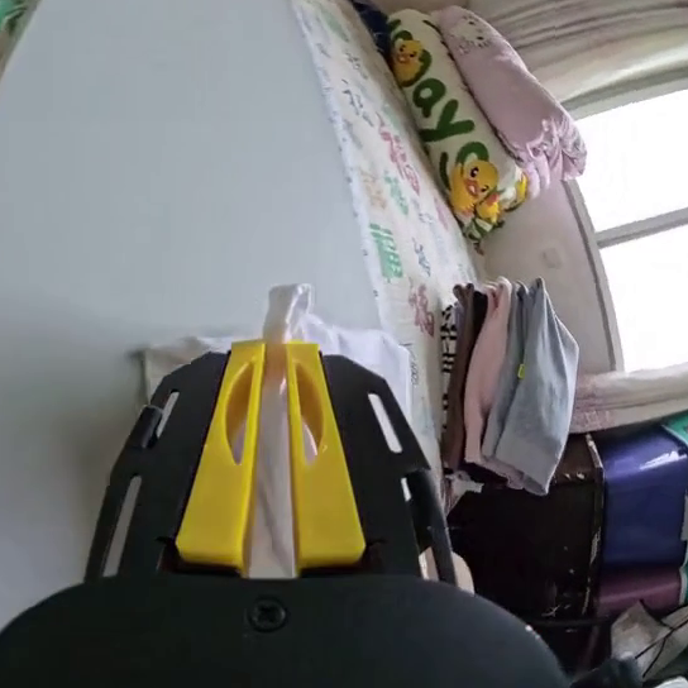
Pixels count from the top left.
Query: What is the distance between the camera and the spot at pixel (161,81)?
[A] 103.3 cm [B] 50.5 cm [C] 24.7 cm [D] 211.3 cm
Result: C
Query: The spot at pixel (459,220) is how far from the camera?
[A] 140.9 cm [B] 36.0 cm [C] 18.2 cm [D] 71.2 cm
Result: A
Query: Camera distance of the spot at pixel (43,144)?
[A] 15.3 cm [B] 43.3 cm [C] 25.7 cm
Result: A
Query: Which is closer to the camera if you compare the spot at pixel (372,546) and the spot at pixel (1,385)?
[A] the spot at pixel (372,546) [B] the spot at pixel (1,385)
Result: A
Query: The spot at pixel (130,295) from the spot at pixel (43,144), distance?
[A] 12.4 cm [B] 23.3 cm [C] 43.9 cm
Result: A
